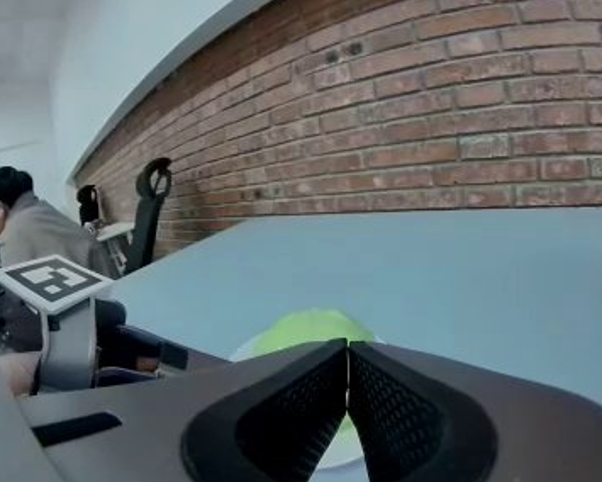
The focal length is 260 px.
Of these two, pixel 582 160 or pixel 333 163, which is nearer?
pixel 582 160

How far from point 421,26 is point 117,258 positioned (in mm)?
2065

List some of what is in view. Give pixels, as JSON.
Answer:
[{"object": "vegetable", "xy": [299, 330]}, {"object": "person", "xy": [26, 228]}]

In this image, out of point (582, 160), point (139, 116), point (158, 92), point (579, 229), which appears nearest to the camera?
point (579, 229)

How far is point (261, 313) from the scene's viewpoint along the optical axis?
1.187 ft

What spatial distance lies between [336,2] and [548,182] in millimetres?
688

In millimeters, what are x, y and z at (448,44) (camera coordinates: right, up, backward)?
(308, 427, -400)

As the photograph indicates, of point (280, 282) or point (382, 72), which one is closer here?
point (280, 282)

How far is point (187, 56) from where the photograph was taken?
0.82m

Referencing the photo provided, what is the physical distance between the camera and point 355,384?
0.330 feet

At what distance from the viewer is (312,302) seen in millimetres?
357

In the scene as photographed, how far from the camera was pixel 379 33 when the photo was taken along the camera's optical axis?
18.75 inches

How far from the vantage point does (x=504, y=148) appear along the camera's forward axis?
418 millimetres

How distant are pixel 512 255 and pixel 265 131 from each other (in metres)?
0.76

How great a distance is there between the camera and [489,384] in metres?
0.06

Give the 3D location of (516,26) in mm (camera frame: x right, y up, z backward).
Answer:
(426, 439, -298)

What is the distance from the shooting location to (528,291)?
0.762 ft

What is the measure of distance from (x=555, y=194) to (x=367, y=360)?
0.61 m
